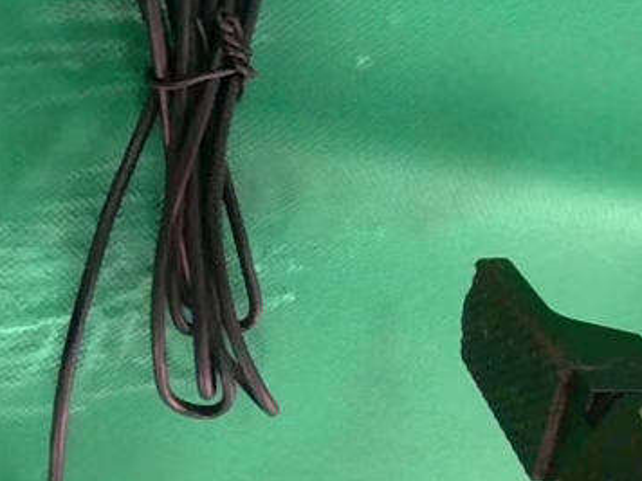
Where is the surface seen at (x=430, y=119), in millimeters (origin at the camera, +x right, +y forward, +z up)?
(23, 182, 27)

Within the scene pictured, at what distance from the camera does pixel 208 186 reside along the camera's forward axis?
0.157m

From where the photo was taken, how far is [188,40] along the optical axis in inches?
5.74

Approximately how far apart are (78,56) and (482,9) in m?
0.088

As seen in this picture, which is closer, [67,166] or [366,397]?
[67,166]

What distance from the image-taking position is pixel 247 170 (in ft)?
0.549

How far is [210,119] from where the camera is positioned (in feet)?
0.502

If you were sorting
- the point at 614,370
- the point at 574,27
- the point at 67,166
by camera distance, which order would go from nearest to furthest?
the point at 614,370
the point at 67,166
the point at 574,27

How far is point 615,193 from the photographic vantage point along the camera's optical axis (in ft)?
0.692

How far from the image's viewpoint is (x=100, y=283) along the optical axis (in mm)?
161

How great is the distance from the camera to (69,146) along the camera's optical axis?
0.489ft

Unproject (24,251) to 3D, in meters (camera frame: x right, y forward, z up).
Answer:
(-0.060, 0.151, -0.002)

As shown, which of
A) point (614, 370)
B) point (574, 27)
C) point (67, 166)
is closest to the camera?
point (614, 370)

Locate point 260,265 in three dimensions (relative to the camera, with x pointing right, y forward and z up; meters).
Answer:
(-0.014, 0.176, -0.006)

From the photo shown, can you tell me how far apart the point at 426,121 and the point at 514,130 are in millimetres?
23

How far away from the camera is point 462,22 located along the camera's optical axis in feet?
0.582

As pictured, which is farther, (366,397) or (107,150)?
(366,397)

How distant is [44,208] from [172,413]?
58 millimetres

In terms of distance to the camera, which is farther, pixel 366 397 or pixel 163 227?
pixel 366 397

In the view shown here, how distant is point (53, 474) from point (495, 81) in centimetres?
13.3

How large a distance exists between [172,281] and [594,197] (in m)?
0.108

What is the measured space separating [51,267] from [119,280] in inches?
0.59

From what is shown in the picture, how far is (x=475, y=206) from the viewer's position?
19.4 centimetres
